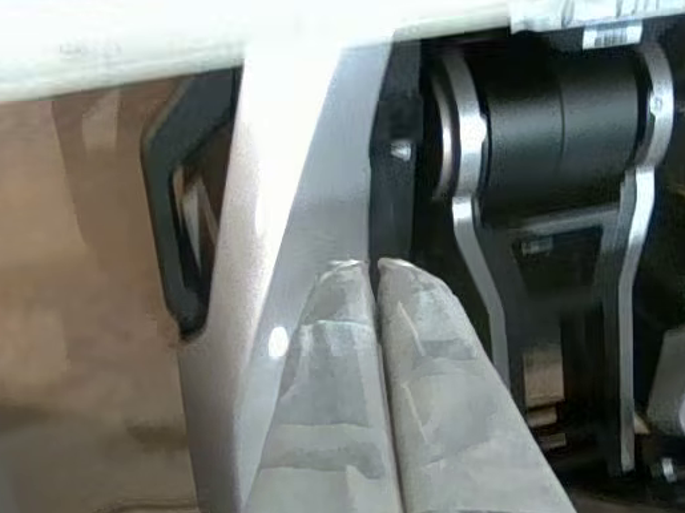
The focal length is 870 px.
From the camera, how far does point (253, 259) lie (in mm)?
555

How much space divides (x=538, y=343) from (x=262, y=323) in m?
0.261

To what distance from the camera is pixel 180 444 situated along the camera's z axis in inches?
36.84

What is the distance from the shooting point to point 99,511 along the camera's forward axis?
96.3 cm

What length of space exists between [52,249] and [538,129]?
0.439 metres

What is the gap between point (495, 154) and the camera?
2.024 ft

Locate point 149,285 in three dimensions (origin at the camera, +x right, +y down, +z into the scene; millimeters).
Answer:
(-188, 29, 831)

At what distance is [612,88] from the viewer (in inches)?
24.67

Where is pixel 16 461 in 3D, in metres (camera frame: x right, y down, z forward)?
(-0.346, 0.218, 0.879)

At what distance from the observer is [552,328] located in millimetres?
705

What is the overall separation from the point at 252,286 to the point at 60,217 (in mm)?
290

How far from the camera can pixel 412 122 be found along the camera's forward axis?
579 millimetres

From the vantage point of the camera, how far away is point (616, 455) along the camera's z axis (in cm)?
70.6

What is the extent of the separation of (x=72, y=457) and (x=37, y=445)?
41 millimetres

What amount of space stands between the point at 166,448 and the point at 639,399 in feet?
1.626

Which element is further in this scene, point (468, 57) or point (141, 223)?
point (141, 223)

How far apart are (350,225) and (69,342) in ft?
1.325

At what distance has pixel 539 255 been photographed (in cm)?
66.3

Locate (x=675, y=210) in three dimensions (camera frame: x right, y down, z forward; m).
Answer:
(0.268, -0.035, 0.722)
